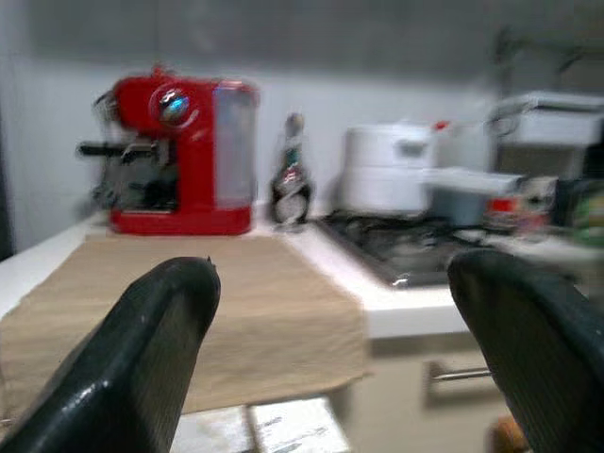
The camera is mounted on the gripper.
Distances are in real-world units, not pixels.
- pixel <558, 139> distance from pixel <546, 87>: 19.2 cm
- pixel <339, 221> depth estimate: 75.5 cm
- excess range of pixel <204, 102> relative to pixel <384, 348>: 19.4 cm
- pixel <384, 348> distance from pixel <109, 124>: 56.8 cm
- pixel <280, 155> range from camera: 85.7 cm
